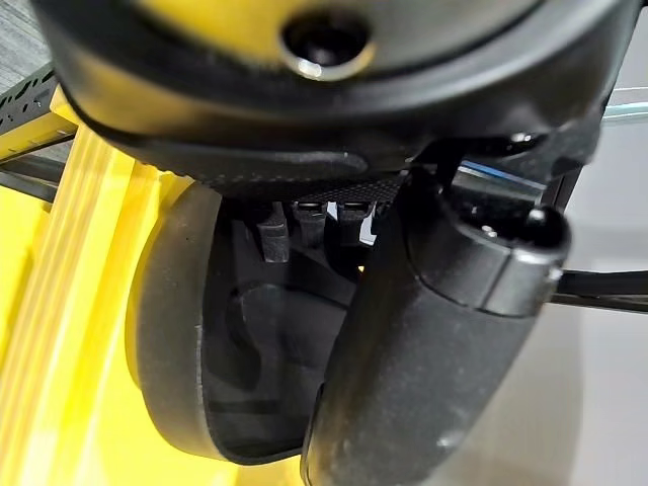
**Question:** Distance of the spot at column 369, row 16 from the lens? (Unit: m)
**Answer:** 0.042 metres

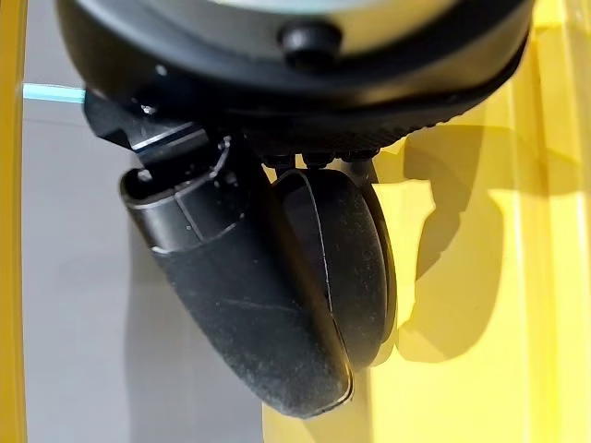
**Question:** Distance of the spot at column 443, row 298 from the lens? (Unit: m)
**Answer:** 0.116 metres

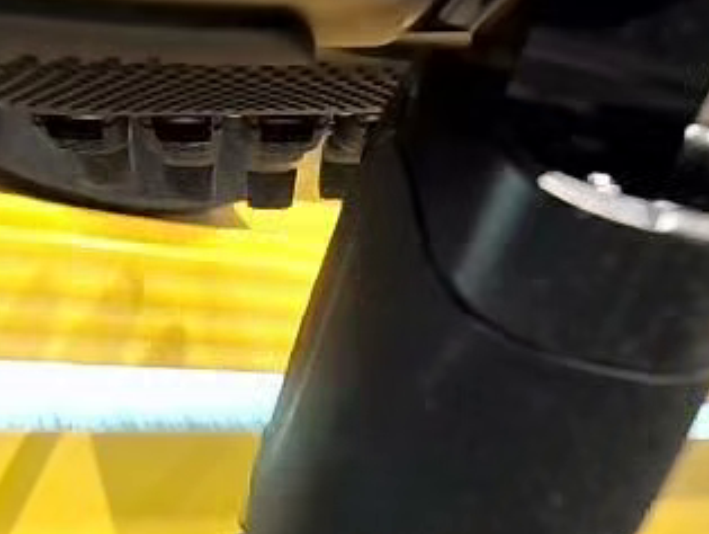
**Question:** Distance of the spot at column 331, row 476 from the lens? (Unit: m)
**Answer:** 0.075 metres

